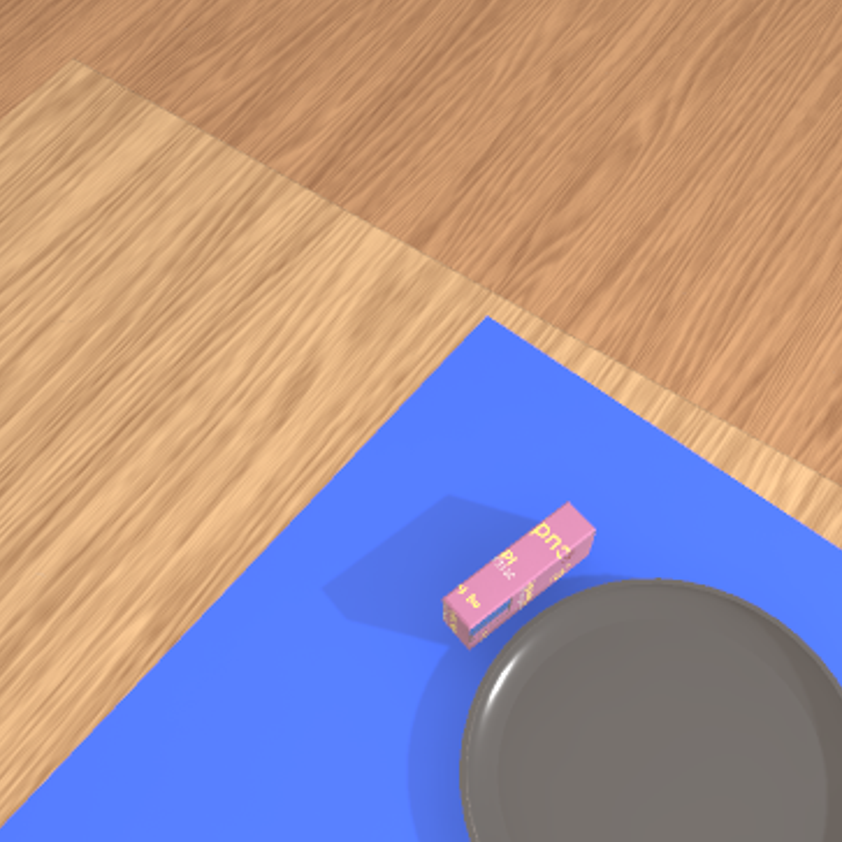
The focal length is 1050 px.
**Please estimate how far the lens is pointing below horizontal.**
~60°.

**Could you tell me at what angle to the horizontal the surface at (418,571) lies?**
~0°.

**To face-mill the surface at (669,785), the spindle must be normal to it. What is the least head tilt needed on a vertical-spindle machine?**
~0°.

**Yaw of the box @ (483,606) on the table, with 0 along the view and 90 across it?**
~54°.

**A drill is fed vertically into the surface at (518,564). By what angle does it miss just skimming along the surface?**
~90°.

